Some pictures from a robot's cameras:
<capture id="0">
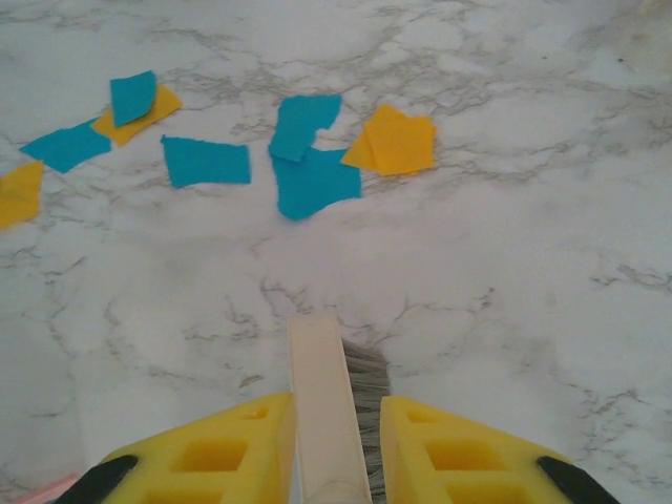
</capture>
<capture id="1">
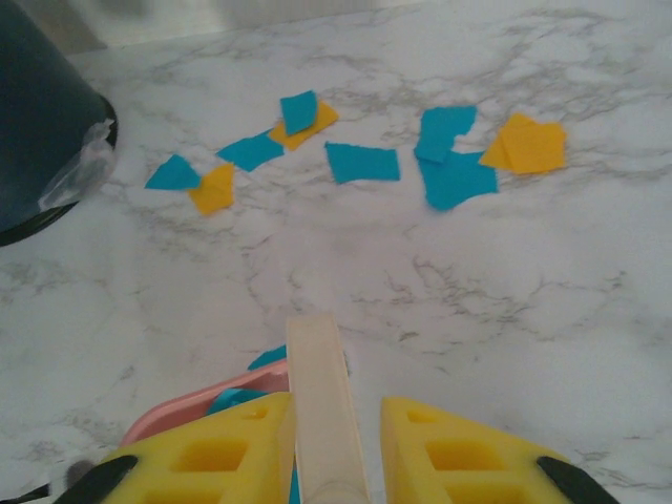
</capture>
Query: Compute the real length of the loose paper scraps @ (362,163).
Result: close to 6.3 cm
